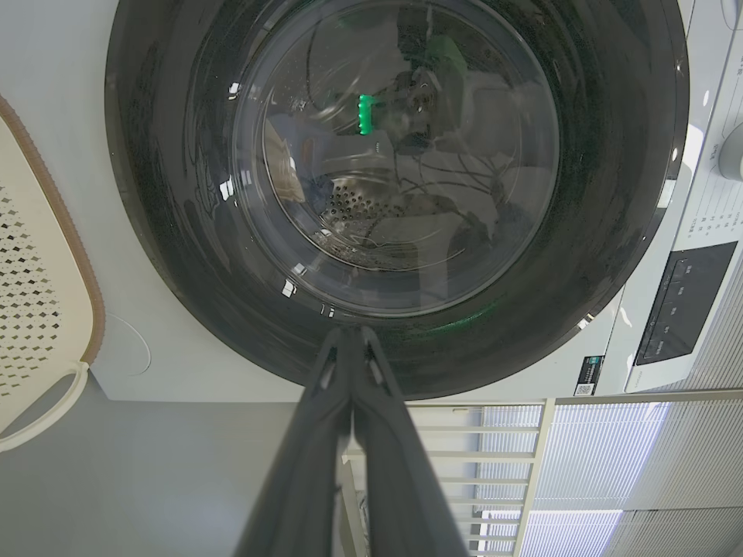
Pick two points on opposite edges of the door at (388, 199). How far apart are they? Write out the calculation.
True size ≈ 44.0 cm
Opposite edges: (122, 199), (656, 199)
Size in pixels = 656 - 122 = 534 px
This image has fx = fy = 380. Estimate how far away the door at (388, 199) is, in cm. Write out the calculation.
Depth = focal length × true size / size in pixels = 380 × 44.0 / 534 = 31.3 cm
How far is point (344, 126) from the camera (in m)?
0.345
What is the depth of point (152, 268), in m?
0.412
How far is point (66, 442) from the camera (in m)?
0.488
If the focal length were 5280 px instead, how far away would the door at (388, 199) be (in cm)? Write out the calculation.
Depth = focal length × true size / size in pixels = 5280 × 44.0 / 534 = 435.1 cm
